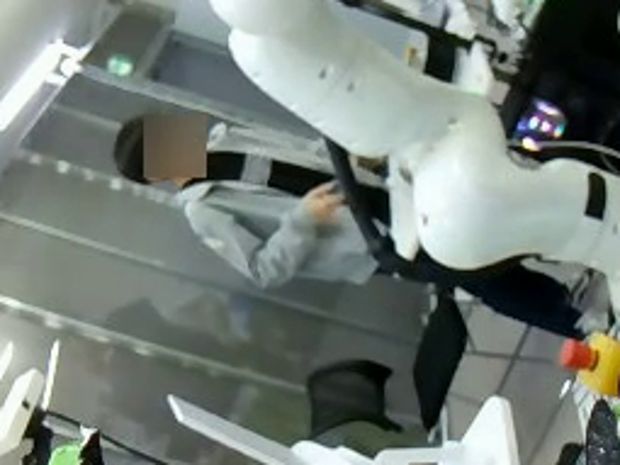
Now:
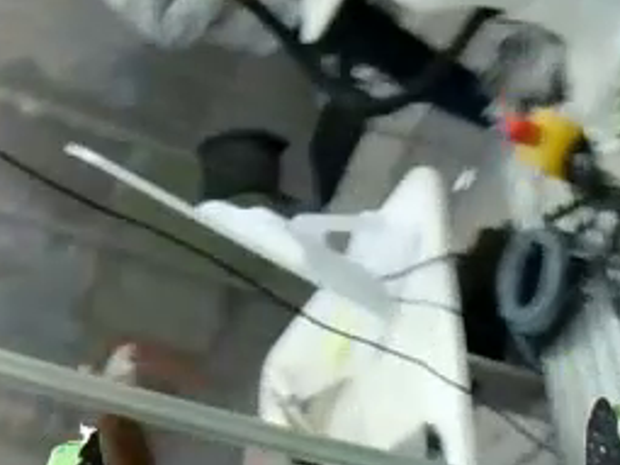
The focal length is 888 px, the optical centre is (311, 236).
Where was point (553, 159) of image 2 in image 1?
[609, 380]
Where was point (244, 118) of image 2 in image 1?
[347, 348]
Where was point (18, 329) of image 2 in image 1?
out of view
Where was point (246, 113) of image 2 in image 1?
[350, 343]
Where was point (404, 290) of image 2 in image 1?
out of view
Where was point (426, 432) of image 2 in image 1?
out of view
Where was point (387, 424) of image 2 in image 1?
out of view
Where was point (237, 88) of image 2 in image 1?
[345, 321]
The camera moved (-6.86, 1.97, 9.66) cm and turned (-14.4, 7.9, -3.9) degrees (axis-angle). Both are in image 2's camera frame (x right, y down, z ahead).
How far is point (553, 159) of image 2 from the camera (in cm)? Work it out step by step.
Match in image 1: (609, 380)
Lens distortion: too large to triangulate
Depth ~ 106.9 cm
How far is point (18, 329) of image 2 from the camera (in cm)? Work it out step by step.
Match in image 1: out of view, so can't triangulate
Depth ~ 315.1 cm
